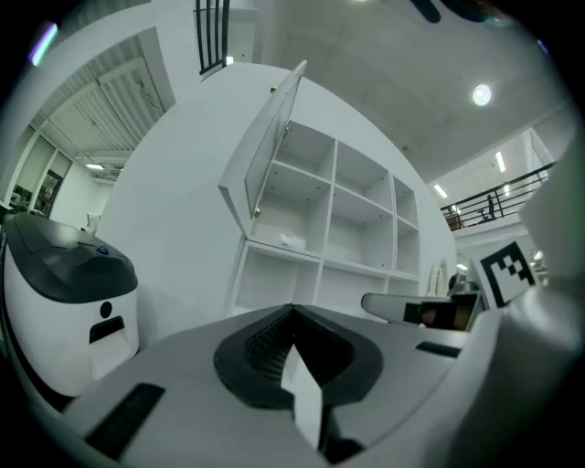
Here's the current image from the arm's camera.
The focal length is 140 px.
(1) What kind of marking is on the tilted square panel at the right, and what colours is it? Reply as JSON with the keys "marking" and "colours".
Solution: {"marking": "blocky square marker pattern", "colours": ["black", "white"]}
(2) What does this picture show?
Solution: A wide-angle view from a gripper in a bright white indoor space, facing a white shelving unit with square compartments and one door swung open.
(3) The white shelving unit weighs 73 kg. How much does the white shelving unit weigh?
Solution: The white shelving unit weighs 73 kg.
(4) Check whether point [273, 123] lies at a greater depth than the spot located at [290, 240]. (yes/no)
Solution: No
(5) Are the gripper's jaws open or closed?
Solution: I can't tell for certain how far the jaws are open from this view.
